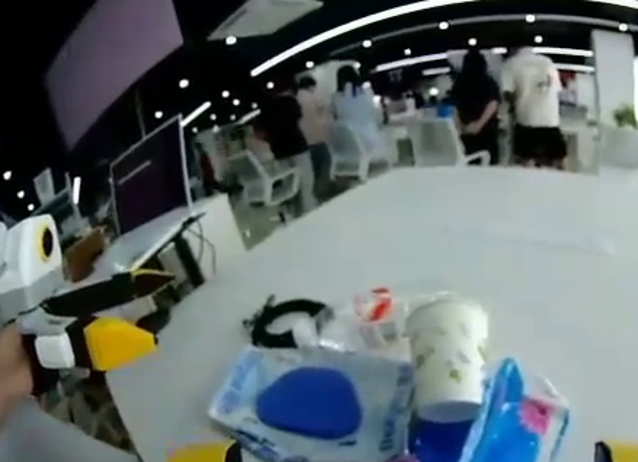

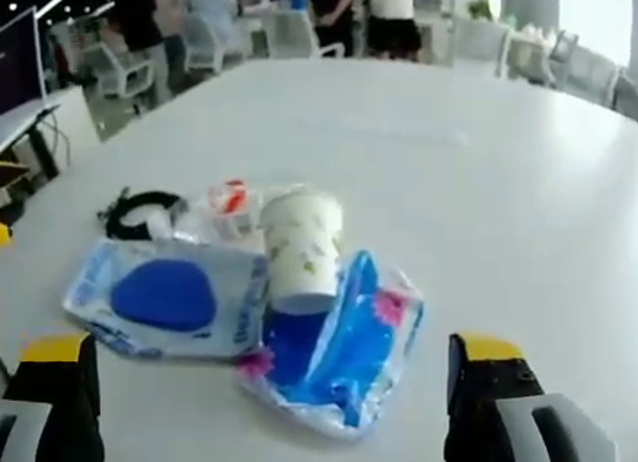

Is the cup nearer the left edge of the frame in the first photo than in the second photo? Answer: No
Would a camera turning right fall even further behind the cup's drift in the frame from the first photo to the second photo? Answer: Yes
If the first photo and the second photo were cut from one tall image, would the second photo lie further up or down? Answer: Down
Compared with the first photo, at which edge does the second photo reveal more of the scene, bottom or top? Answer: Bottom
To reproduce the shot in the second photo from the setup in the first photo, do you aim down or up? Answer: Down
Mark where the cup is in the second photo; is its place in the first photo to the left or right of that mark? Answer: Right
